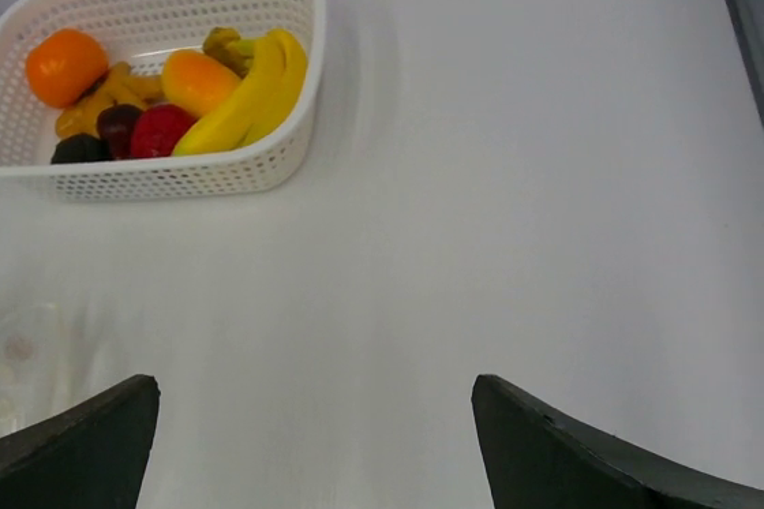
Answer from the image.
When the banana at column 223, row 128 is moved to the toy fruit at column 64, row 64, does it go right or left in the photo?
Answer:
left
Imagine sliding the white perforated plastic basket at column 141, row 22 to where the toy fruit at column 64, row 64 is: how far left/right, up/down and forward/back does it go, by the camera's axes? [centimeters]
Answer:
left: 6.6 / down: 6.2 / back: 3.4
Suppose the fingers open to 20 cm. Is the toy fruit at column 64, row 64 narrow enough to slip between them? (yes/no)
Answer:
yes
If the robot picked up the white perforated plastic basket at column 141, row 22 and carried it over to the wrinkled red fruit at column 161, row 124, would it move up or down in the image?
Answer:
down
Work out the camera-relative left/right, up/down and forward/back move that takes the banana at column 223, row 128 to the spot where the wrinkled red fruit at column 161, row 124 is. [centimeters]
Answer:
left: 5.9 / up: 1.0 / forward: 1.8
